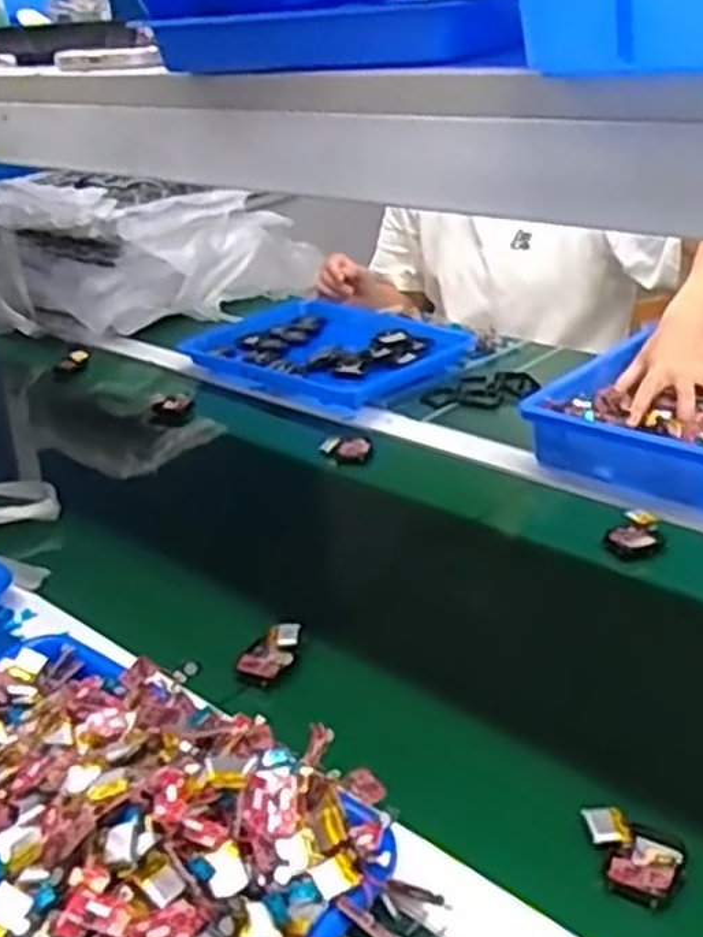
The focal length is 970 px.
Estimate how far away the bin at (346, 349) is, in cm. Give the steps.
Edges: (199, 331), (445, 381)
True size ≈ 32.8 cm
Size in the image = sqrt((445 - 199)^2 + (381 - 331)^2) = 251 px
Distance = focal length * true size / size in the image = 970 * 32.8 / 251 = 126.8 cm
